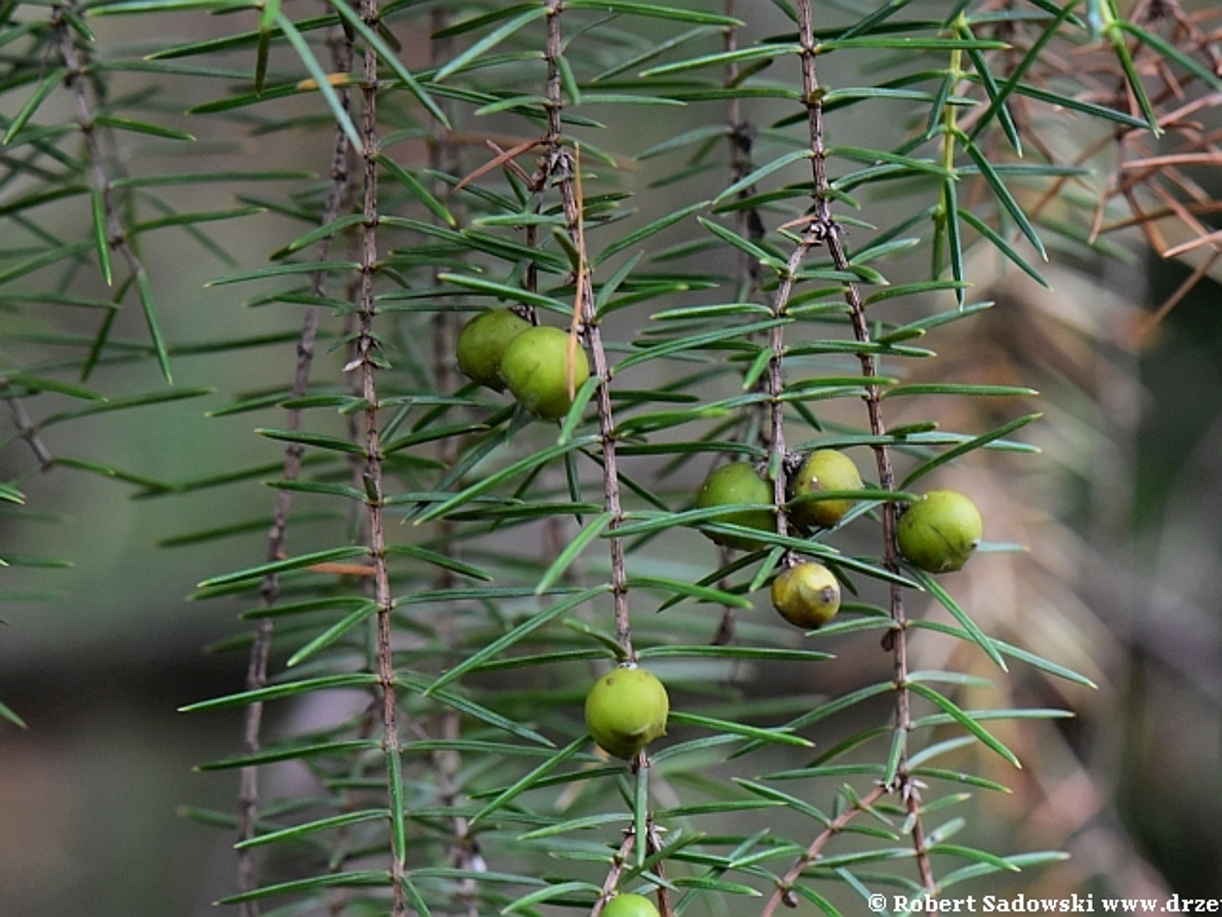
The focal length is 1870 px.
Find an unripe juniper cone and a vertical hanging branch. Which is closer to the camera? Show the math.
Unripe juniper cone: pixel (627, 711), depth: about 16.3 cm
Vertical hanging branch: pixel (283, 501), depth: about 21.8 cm
Compare the depths: 16.3 < 21.8
Closer: unripe juniper cone
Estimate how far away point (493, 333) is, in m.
0.178
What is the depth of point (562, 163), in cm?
17.7
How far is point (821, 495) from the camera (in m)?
0.173
